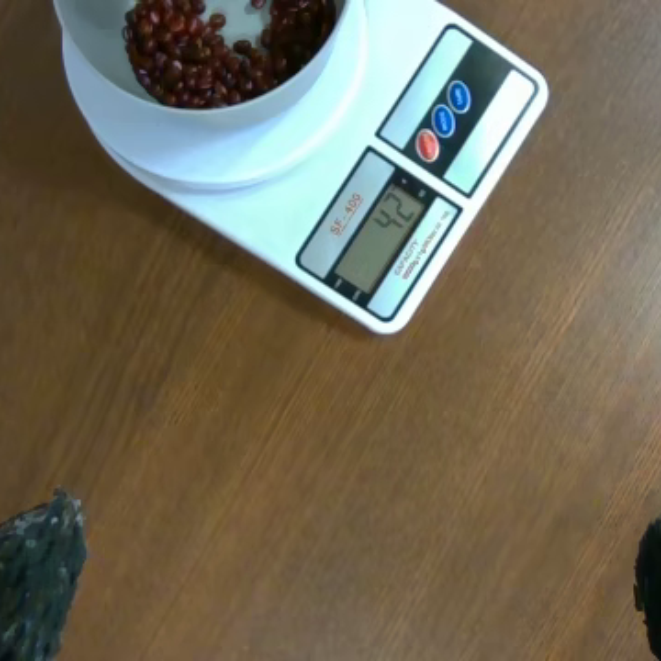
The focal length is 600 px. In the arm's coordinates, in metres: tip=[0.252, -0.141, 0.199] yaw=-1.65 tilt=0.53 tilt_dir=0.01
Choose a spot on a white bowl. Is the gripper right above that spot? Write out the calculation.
White bowl: at (98, 26)
Spot straight below the gripper: (389, 426)
Error right in the image ≈ -0.127 m
Error up in the image ≈ 0.176 m
Image right, in the arm's axes = (cos(yaw), sin(yaw)) = (cos(-1.65), sin(-1.65)) = (-0.079, -0.997)
Image up, in the arm's axes = (-sin(yaw), cos(yaw)) = (0.997, -0.079)
Move = error right × image right + error up × image up = -0.127 × (-0.079, -0.997) + 0.176 × (0.997, -0.079) = (0.186, 0.113) m
New position = tip + move = (0.252, -0.141) + (0.186, 0.113) = (0.438, -0.028) m
Length of the move = √(0.186² + 0.113²) = 0.218 m
Lined up (within 0.02 m)? 0.218 ≥ 0.02, so no
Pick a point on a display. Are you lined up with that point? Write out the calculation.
Display: at (395, 213)
Spot straight below the gripper: (389, 426)
Error right in the image ≈ 0.002 m
Error up in the image ≈ 0.104 m
Image right, in the arm's axes = (cos(yaw), sin(yaw)) = (cos(-1.65), sin(-1.65)) = (-0.079, -0.997)
Image up, in the arm's axes = (-sin(yaw), cos(yaw)) = (0.997, -0.079)
Move = error right × image right + error up × image up = 0.002 × (-0.079, -0.997) + 0.104 × (0.997, -0.079) = (0.104, -0.010) m
New position = tip + move = (0.252, -0.141) + (0.104, -0.010) = (0.356, -0.151) m
Length of the move = √(0.104² + (-0.010)²) = 0.104 m
Lined up (within 0.02 m)? 0.104 ≥ 0.02, so no
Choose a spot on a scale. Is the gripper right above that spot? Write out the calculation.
Scale: at (342, 186)
Spot straight below the gripper: (389, 426)
Error right in the image ≈ -0.023 m
Error up in the image ≈ 0.117 m
Image right, in the arm's axes = (cos(yaw), sin(yaw)) = (cos(-1.65), sin(-1.65)) = (-0.079, -0.997)
Image up, in the arm's axes = (-sin(yaw), cos(yaw)) = (0.997, -0.079)
Move = error right × image right + error up × image up = -0.023 × (-0.079, -0.997) + 0.117 × (0.997, -0.079) = (0.118, 0.014) m
New position = tip + move = (0.252, -0.141) + (0.118, 0.014) = (0.370, -0.127) m
Length of the move = √(0.118² + 0.014²) = 0.119 m
Lined up (within 0.02 m)? 0.119 ≥ 0.02, so no
